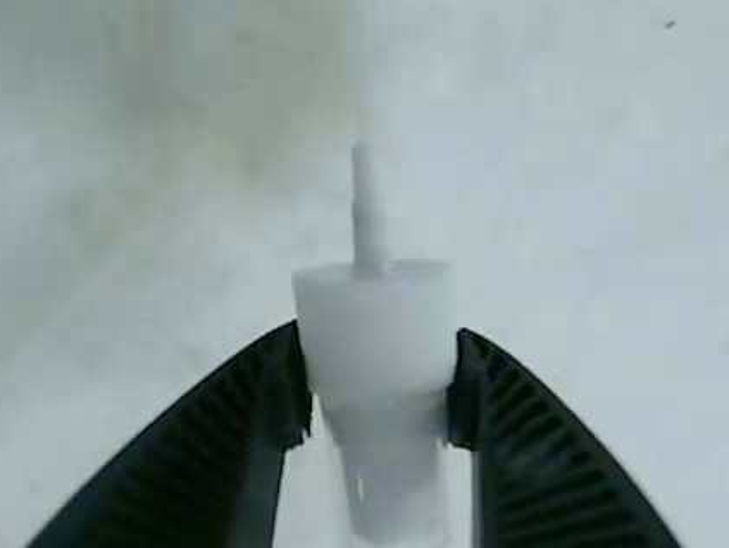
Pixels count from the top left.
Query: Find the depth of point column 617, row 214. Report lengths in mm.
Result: 175 millimetres
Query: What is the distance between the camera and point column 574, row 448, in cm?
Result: 10.3 centimetres
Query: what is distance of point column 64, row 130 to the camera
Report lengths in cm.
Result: 14.2 centimetres
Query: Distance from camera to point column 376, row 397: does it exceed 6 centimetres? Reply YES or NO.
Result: YES
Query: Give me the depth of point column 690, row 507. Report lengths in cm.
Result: 22.6 centimetres
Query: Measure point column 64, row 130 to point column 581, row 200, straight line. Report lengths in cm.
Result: 10.7 centimetres
